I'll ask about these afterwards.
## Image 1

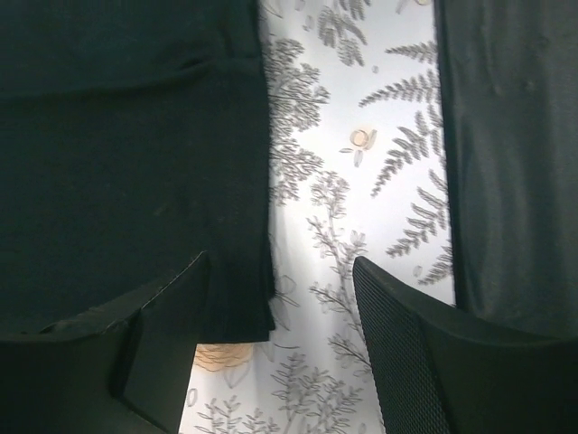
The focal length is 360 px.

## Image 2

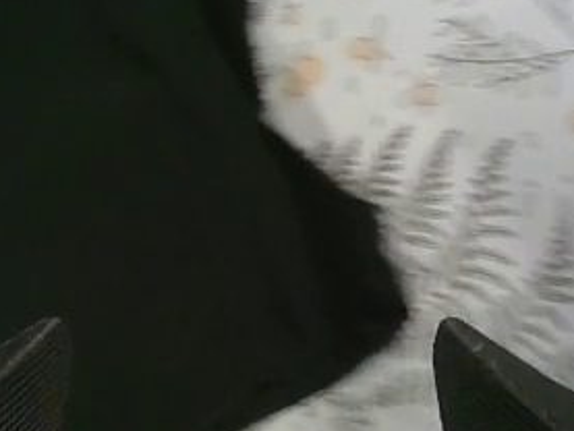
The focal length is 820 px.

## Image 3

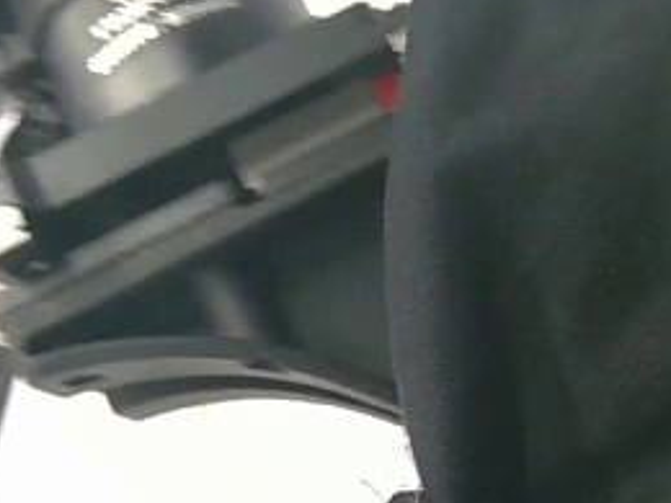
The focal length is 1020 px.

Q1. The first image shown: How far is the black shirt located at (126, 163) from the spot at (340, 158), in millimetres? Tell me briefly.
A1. Looks like 107mm.

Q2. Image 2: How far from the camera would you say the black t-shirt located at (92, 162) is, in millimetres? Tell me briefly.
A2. I'd say 340mm.

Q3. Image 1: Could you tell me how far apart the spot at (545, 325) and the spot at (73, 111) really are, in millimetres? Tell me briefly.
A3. Just about 250mm.

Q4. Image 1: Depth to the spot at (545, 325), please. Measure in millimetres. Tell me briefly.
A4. It's roughly 158mm from the lens.

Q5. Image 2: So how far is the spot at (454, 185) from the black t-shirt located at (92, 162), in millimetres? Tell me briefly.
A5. That's roughly 150mm.

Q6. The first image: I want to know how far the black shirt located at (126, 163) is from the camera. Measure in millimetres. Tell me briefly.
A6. Somewhere near 178mm.

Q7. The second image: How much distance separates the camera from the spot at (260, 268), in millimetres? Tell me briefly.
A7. Maybe 307mm.

